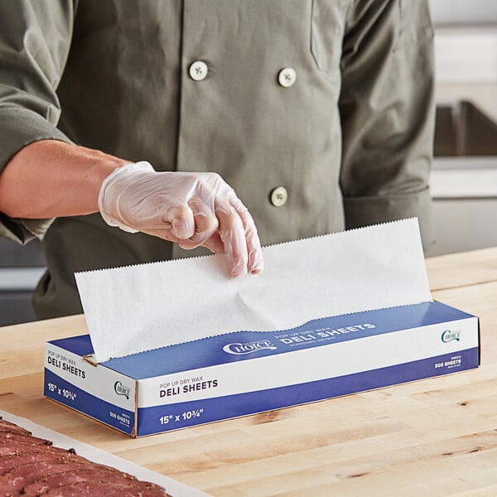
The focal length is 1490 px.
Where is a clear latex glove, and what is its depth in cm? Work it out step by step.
Position in the image: (183, 213)
Edge pixels: (103, 181), (259, 243)
Size in pixels = sqrt((259 - 103)^2 + (243 - 181)^2) = 168 px
Real size: about 17.4 cm
Distance from the camera = focal length * real size / size in pixels = 1490 * 17.4 / 168 = 154.3 cm
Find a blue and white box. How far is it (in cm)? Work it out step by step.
Position in the image: (262, 368)
Edge pixels: (47, 394), (478, 338)
Size in pixels = sqrt((478 - 47)^2 + (394 - 338)^2) = 435 px
Real size: about 44.4 cm
Distance from the camera = focal length * real size / size in pixels = 1490 * 44.4 / 435 = 152.1 cm
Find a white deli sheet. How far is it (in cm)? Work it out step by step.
Position in the image: (259, 296)
Edge pixels: (85, 318), (423, 261)
Size in pixels = sqrt((423 - 85)^2 + (318 - 261)^2) = 343 px
Real size: about 36.3 cm
Distance from the camera = focal length * real size / size in pixels = 1490 * 36.3 / 343 = 157.7 cm
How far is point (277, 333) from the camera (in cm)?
157.1
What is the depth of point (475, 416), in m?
1.517
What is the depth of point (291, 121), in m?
2.089
